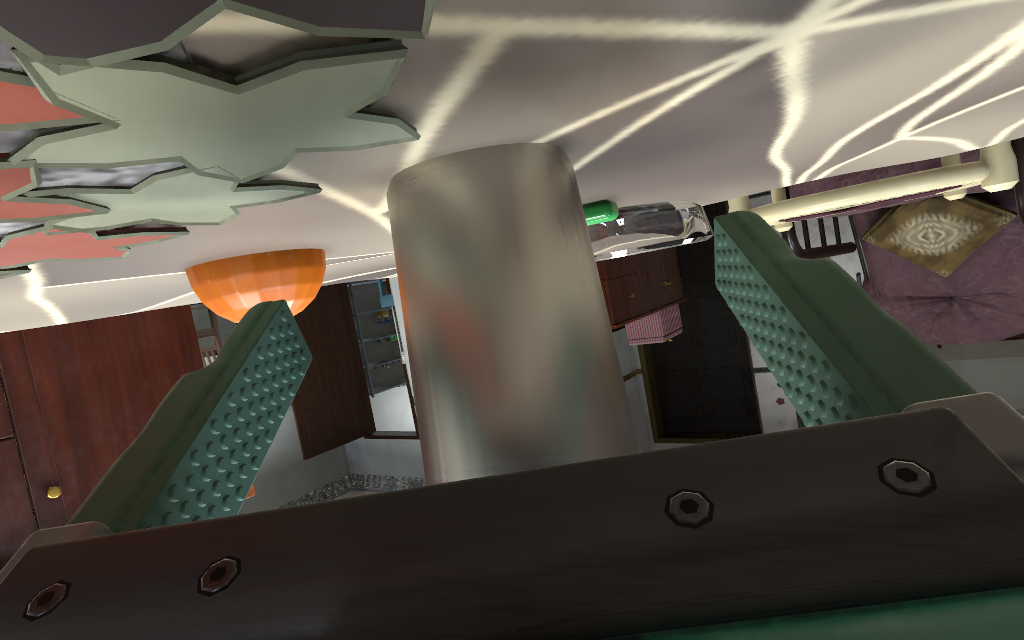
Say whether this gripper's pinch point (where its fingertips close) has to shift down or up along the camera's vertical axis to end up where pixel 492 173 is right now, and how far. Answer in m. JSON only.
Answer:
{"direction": "up", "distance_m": 0.029}

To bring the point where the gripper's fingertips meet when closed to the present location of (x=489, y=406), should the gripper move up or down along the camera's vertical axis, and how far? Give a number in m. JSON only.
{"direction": "down", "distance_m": 0.029}

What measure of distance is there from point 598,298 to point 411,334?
2.09 inches

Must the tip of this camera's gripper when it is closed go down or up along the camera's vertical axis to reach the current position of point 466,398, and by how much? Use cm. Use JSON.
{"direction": "down", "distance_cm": 2.8}

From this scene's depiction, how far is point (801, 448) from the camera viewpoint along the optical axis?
0.061m

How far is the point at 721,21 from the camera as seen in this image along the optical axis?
0.094m

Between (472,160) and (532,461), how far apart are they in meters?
0.077

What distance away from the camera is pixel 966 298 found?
6.795ft

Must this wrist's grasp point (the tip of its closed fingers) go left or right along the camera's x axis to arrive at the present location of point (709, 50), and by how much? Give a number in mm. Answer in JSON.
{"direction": "right", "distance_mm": 40}

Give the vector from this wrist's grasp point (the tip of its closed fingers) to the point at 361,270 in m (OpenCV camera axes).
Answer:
(-0.128, -0.036, 0.353)

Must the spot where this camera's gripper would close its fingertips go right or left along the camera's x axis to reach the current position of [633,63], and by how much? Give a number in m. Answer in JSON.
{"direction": "right", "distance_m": 0.026}

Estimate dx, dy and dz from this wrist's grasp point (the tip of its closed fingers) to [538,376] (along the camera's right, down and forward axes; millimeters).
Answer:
(10, 22, -6)

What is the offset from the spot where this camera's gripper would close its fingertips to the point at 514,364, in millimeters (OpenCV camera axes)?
(4, 19, -6)

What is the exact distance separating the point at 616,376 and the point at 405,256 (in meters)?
0.068

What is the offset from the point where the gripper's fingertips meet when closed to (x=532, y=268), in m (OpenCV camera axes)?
(0.008, -0.006, -0.005)

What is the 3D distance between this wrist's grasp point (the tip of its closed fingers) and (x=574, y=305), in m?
0.020

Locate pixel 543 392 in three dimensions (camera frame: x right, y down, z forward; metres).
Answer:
(0.008, 0.018, 0.147)

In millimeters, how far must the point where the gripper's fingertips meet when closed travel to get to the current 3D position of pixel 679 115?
67

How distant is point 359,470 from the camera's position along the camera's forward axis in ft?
24.000

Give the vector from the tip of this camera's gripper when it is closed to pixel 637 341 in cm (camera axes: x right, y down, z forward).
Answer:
(79.8, 14.4, 351.4)
